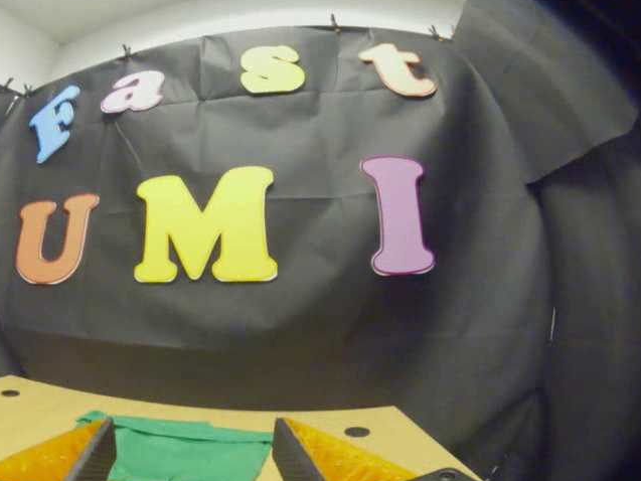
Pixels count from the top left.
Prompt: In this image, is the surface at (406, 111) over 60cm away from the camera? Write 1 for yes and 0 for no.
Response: 1

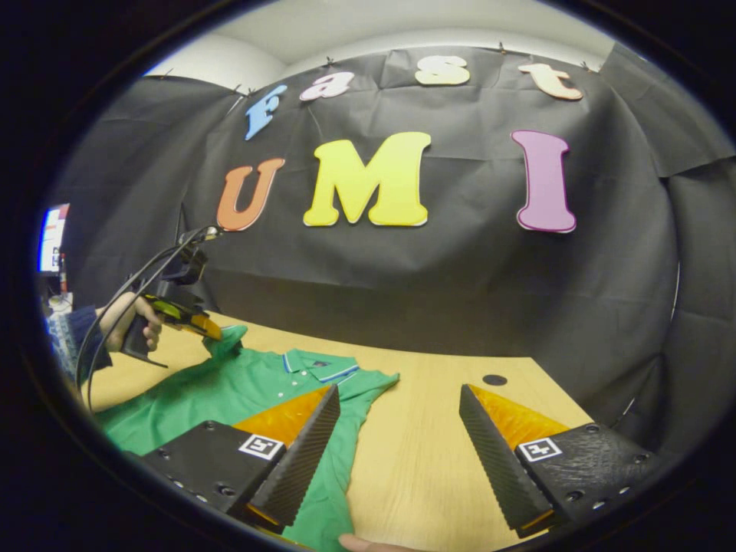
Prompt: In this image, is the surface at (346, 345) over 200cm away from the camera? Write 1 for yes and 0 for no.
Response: 0

